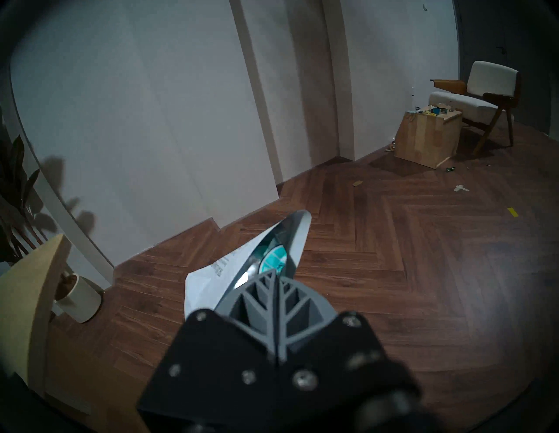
Query: Point 238,204 is less than 0.71m from camera, true?
a: Yes b: No
Result: b
Query: Point 343,210 is less than 0.6m from camera, true?
a: Yes b: No
Result: b
Query: Point 235,171 is less than 2m from camera, true?
a: Yes b: No
Result: a
Query: Point 152,322 is less than 0.66m from camera, true?
a: No b: Yes
Result: a
Query: Point 245,239 is less than 0.65m from camera, true?
a: No b: Yes
Result: a
Query: Point 248,209 is less than 0.71m from camera, true?
a: Yes b: No
Result: b
